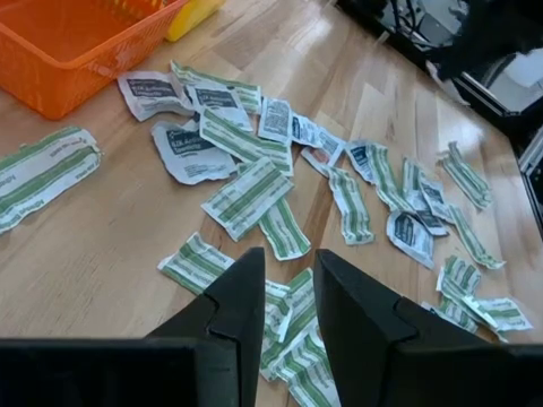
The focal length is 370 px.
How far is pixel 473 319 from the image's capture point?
1.061 feet

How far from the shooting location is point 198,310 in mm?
67

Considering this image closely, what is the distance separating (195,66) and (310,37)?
0.24 meters

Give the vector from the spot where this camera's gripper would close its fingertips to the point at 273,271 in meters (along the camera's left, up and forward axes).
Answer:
(0.004, -0.027, 0.141)

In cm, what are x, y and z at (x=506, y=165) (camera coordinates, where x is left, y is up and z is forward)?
(-39.3, 6.3, 62.8)

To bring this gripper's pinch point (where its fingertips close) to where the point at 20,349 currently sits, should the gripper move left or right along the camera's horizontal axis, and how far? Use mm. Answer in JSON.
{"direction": "left", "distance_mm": 29}

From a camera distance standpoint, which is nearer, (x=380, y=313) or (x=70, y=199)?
(x=380, y=313)

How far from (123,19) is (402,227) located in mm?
315

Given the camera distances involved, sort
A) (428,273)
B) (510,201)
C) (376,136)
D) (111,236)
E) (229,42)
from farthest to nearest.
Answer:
1. (510,201)
2. (376,136)
3. (229,42)
4. (428,273)
5. (111,236)

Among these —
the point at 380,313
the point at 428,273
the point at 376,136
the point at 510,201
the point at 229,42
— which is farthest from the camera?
the point at 510,201

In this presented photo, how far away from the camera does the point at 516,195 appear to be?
1.874 feet

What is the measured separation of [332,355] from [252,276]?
0.03 metres

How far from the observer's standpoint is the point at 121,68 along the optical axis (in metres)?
0.27

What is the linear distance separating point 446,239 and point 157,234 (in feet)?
1.00

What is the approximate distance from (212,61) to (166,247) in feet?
0.70

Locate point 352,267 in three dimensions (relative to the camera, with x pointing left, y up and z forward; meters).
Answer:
(-0.020, -0.016, 0.091)

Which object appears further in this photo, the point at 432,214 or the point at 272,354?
the point at 432,214

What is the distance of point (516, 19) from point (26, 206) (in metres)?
0.41

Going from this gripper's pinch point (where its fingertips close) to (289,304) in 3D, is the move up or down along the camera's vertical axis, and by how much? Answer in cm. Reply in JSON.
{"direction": "down", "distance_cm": 4.6}

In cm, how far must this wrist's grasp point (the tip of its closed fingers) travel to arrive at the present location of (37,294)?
13.6

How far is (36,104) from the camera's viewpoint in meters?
0.22

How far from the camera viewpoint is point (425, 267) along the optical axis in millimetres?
342

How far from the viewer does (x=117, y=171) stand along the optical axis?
233 millimetres

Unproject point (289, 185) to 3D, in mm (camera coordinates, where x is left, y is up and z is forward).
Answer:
(-14, 14, 306)

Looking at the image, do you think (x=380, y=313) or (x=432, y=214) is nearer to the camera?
(x=380, y=313)

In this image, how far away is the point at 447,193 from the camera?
17.77 inches

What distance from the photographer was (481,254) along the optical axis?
405 millimetres
